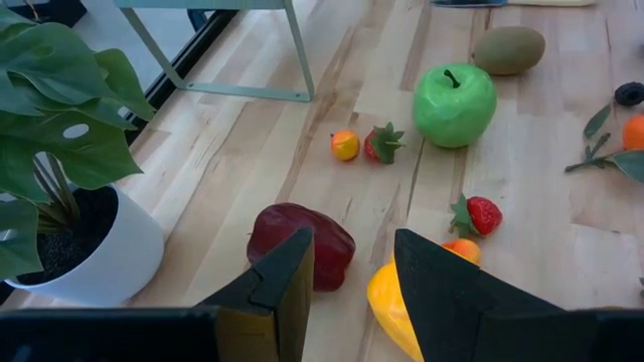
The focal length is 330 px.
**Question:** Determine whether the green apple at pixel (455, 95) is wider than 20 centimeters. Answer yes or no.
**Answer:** no

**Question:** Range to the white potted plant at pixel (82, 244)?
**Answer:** around 25.2 centimeters

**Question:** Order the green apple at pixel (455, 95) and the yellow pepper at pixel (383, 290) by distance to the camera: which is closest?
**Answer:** the yellow pepper

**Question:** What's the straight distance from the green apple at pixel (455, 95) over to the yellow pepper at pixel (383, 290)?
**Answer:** around 18.2 centimeters

